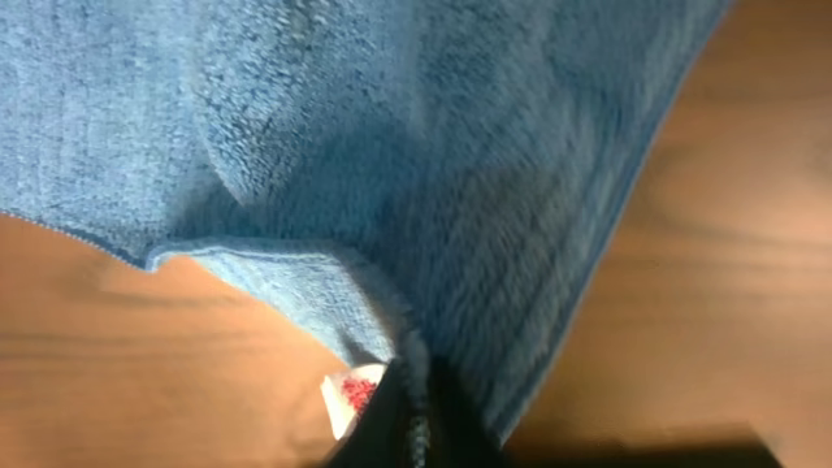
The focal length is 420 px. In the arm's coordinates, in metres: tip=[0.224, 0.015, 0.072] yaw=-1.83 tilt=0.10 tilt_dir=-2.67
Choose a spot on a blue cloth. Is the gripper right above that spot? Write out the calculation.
Blue cloth: pixel (377, 150)
Going straight down, the gripper lands at: (399, 222)
Offset right in the picture ≈ -0.008 m
Offset up in the picture ≈ 0.029 m
Picture right, in the arm's axes = (cos(yaw), sin(yaw)) = (cos(-1.83), sin(-1.83)) = (-0.256, -0.967)
Picture up, in the arm's axes = (-sin(yaw), cos(yaw)) = (0.967, -0.256)
Move = offset right * picture right + offset up * picture up = -0.008 * (-0.256, -0.967) + 0.029 * (0.967, -0.256) = (0.030, 0.000) m
Target = tip + move = (0.224, 0.015) + (0.030, 0.000) = (0.254, 0.015) m
Distance to move = sqrt(0.030^2 + 0.000^2) = 0.030 m
Lined up (within 0.02 m)? 0.030 >= 0.02, so no
